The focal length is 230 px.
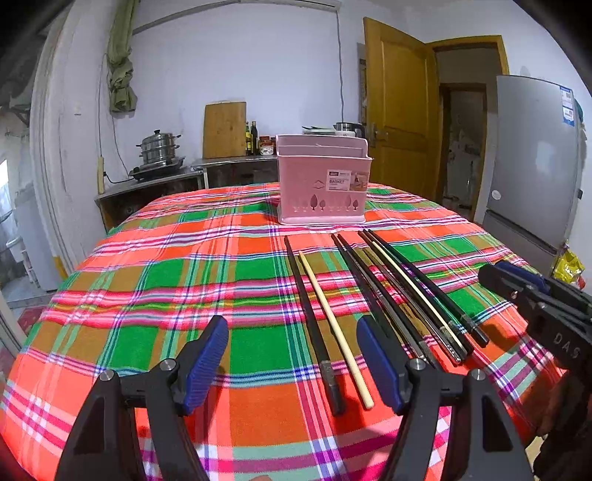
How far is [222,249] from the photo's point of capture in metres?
0.282

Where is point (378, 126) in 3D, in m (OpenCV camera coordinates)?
(0.631, -0.985, 1.398)

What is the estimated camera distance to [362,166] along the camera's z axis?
0.319m

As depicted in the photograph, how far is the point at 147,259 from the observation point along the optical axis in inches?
10.27

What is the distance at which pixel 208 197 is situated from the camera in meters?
0.552

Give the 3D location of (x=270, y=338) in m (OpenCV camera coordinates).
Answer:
(-0.017, 0.061, 0.166)

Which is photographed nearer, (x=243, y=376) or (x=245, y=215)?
(x=243, y=376)

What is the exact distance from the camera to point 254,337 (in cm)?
16.5

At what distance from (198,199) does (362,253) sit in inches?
18.04

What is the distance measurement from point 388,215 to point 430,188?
6.343 ft

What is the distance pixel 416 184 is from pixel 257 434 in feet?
7.009

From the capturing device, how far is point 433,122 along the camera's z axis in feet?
4.879

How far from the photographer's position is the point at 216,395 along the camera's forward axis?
0.120m

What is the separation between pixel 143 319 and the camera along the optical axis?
0.557 feet

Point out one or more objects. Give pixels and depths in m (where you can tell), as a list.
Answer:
- grey fridge [533, 158]
- pink utensil basket [322, 181]: 0.328 m
- plaid tablecloth [166, 281]: 0.224 m
- steamer pot [159, 147]: 1.115 m
- wooden cutting board [224, 129]: 1.423 m
- pale chopstick [335, 329]: 0.168 m

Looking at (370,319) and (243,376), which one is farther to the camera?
(243,376)

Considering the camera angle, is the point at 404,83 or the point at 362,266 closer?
the point at 362,266

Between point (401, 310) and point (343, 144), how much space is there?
32.4 cm
